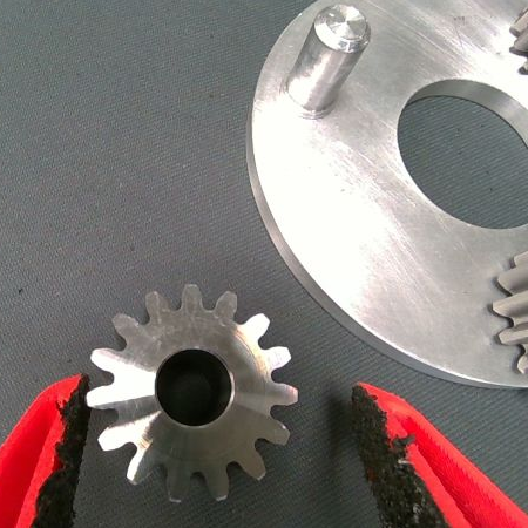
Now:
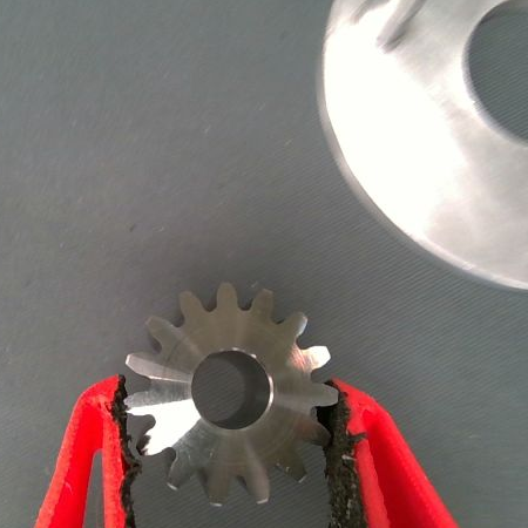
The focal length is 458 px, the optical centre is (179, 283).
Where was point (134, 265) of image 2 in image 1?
[18, 336]
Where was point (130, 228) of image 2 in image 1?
[19, 290]
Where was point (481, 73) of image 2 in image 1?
[416, 149]
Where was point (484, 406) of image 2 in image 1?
out of view
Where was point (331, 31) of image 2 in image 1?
[260, 92]
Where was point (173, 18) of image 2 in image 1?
[93, 68]
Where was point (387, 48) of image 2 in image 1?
[319, 114]
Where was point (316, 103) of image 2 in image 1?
[244, 166]
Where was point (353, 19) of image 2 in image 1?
[281, 85]
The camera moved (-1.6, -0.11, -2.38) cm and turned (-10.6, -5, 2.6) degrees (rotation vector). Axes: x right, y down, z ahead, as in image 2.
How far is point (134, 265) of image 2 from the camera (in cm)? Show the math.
In image 1: (18, 336)
Lens distortion: small
Corrected for the turn = (18, 336) rotated by (10.6, 5, -2.6) degrees = (63, 257)
Parallax in x = 63 - 134 = -71 px
Pixels from centre = 63 - 179 = -116 px
Depth = (focal length * move right - pixels from centre * move ahead) / parallax = (458 * (-1.6) - (-116) * (-2.38)) / (-71) = (-732.8 - 276.08) / (-71) = -1008.88 / (-71) = 14.2 cm
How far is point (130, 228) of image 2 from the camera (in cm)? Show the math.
In image 1: (19, 290)
Lens distortion: small
Corrected for the turn = (19, 290) rotated by (10.6, 5, -2.6) degrees = (60, 212)
Parallax in x = 60 - 130 = -70 px
Pixels from centre = 60 - 179 = -119 px
Depth = (focal length * move right - pixels from centre * move ahead) / parallax = (458 * (-1.6) - (-119) * (-2.38)) / (-70) = (-732.8 - 283.22) / (-70) = -1016.02 / (-70) = 14.5 cm
